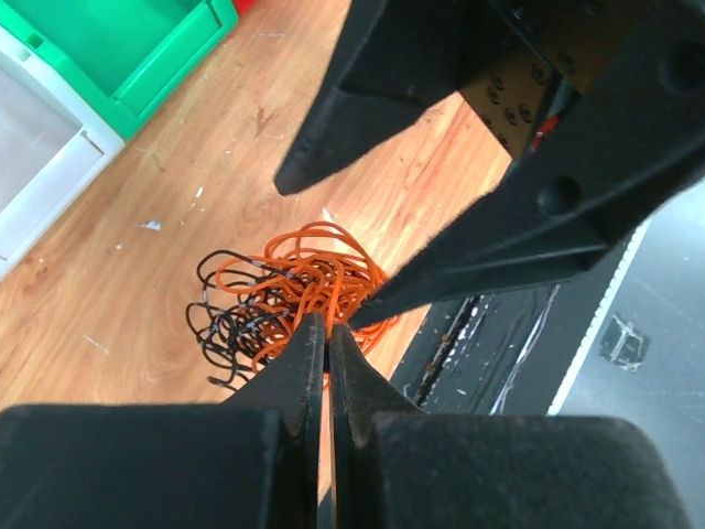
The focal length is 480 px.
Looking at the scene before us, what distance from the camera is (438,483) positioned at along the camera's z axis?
0.104ft

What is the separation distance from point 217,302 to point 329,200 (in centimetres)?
12.1

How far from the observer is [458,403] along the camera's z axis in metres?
0.423

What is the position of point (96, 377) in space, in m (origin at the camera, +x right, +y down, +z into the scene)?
(-0.183, 0.081, 0.328)

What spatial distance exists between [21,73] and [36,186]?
6.6 cm

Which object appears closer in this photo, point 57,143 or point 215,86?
point 57,143

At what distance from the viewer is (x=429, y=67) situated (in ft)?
0.534

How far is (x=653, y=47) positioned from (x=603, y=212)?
0.189ft

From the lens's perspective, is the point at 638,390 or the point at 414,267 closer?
the point at 414,267

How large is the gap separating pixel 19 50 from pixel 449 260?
0.267 metres

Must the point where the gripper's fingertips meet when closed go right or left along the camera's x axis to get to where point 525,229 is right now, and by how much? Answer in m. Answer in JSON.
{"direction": "right", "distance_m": 0.048}

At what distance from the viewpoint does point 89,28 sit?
1.080 feet

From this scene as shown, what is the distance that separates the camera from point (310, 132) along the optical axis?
0.156 metres

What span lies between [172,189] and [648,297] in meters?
0.467

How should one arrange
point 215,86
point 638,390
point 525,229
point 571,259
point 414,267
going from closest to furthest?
point 525,229, point 414,267, point 571,259, point 215,86, point 638,390

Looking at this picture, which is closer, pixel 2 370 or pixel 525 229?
pixel 525 229

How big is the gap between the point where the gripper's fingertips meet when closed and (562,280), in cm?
7.8

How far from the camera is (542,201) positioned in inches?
4.24

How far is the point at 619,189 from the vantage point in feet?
0.310

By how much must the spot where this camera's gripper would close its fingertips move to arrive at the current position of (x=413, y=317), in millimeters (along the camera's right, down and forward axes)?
(60, 26, 263)

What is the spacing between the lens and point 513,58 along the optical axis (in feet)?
0.463

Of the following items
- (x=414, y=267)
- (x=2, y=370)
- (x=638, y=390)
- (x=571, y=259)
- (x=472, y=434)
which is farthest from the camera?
(x=638, y=390)

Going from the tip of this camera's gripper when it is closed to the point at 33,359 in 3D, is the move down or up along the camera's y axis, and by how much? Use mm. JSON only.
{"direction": "down", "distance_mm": 46}

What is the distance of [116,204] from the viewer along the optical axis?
0.335m

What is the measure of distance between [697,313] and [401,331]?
13.44 inches

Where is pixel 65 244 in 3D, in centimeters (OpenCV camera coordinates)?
(-20.2, -1.4, 32.3)

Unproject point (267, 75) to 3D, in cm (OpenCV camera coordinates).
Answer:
(-6.8, -14.9, 37.3)
